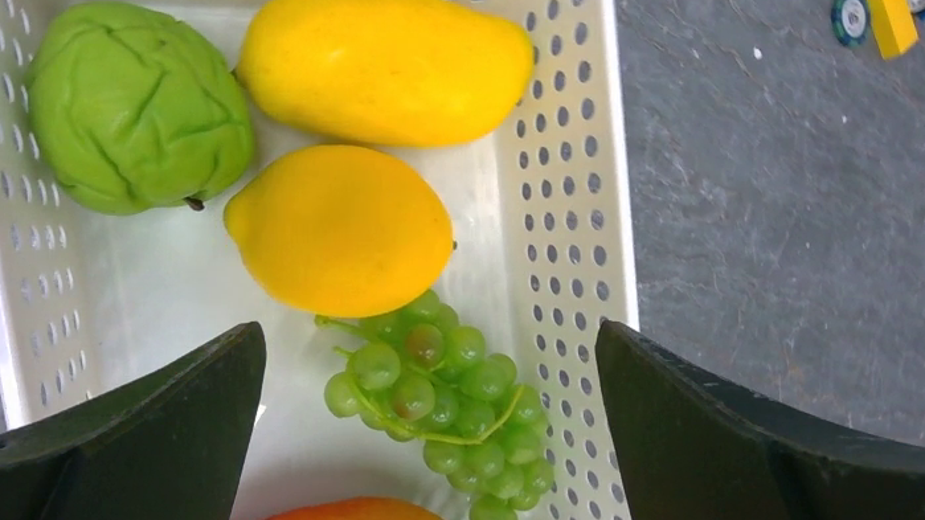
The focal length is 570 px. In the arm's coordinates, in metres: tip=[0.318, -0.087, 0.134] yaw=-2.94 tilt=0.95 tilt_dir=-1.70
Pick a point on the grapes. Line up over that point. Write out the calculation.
Grapes: pixel (443, 400)
Spot straight below the gripper: (354, 316)
Gap right in the picture ≈ 0.043 m
Gap up in the picture ≈ -0.038 m
Picture right, in the arm's axes = (cos(yaw), sin(yaw)) = (cos(-2.94), sin(-2.94)) = (-0.980, -0.200)
Picture up, in the arm's axes = (-sin(yaw), cos(yaw)) = (0.200, -0.980)
Move = gap right × picture right + gap up × picture up = 0.043 × (-0.980, -0.200) + (-0.038) × (0.200, -0.980) = (-0.050, 0.029) m
New position = tip + move = (0.318, -0.087) + (-0.050, 0.029) = (0.268, -0.058) m
Length of the move = √((-0.050)² + 0.029²) = 0.058 m
Lined up to begin with (within 0.02 m)? 0.058 ≥ 0.02, so no
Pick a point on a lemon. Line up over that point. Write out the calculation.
Lemon: pixel (338, 229)
Spot straight below the gripper: (354, 316)
Gap right in the picture ≈ -0.008 m
Gap up in the picture ≈ 0.031 m
Picture right, in the arm's axes = (cos(yaw), sin(yaw)) = (cos(-2.94), sin(-2.94)) = (-0.980, -0.200)
Picture up, in the arm's axes = (-sin(yaw), cos(yaw)) = (0.200, -0.980)
Move = gap right × picture right + gap up × picture up = -0.008 × (-0.980, -0.200) + 0.031 × (0.200, -0.980) = (0.014, -0.029) m
New position = tip + move = (0.318, -0.087) + (0.014, -0.029) = (0.332, -0.116) m
Length of the move = √(0.014² + (-0.029)²) = 0.032 m
Lined up to begin with (within 0.02 m)? 0.032 ≥ 0.02, so no
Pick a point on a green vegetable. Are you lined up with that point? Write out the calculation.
Green vegetable: pixel (138, 106)
Spot straight below the gripper: (354, 316)
Gap right in the picture ≈ -0.070 m
Gap up in the picture ≈ 0.066 m
Picture right, in the arm's axes = (cos(yaw), sin(yaw)) = (cos(-2.94), sin(-2.94)) = (-0.980, -0.200)
Picture up, in the arm's axes = (-sin(yaw), cos(yaw)) = (0.200, -0.980)
Move = gap right × picture right + gap up × picture up = -0.070 × (-0.980, -0.200) + 0.066 × (0.200, -0.980) = (0.082, -0.051) m
New position = tip + move = (0.318, -0.087) + (0.082, -0.051) = (0.400, -0.138) m
Length of the move = √(0.082² + (-0.051)²) = 0.097 m
Lined up (within 0.02 m)? 0.097 ≥ 0.02, so no
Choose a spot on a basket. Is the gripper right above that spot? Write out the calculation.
Basket: pixel (616, 213)
Spot straight below the gripper: (354, 316)
Gap right in the picture ≈ 0.097 m
Gap up in the picture ≈ 0.038 m
Picture right, in the arm's axes = (cos(yaw), sin(yaw)) = (cos(-2.94), sin(-2.94)) = (-0.980, -0.200)
Picture up, in the arm's axes = (-sin(yaw), cos(yaw)) = (0.200, -0.980)
Move = gap right × picture right + gap up × picture up = 0.097 × (-0.980, -0.200) + 0.038 × (0.200, -0.980) = (-0.087, -0.057) m
New position = tip + move = (0.318, -0.087) + (-0.087, -0.057) = (0.231, -0.144) m
Length of the move = √((-0.087)² + (-0.057)²) = 0.104 m
Lined up (within 0.02 m)? 0.104 ≥ 0.02, so no
